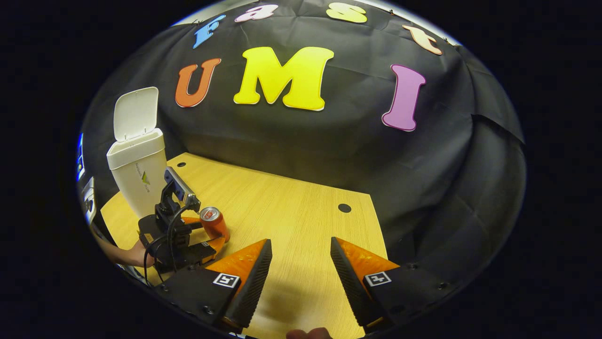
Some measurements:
The range from the camera to the surface at <426, 164> is 49.2 centimeters.
The real-world distance between the surface at <271, 117> and the surface at <295, 133> is approximately 11.4 centimeters.
The camera is separated from the surface at <295, 133> by 53.8 centimeters.
Looking at the surface at <318, 233> and the surface at <347, 142>, what sits nearer the lens is the surface at <318, 233>.
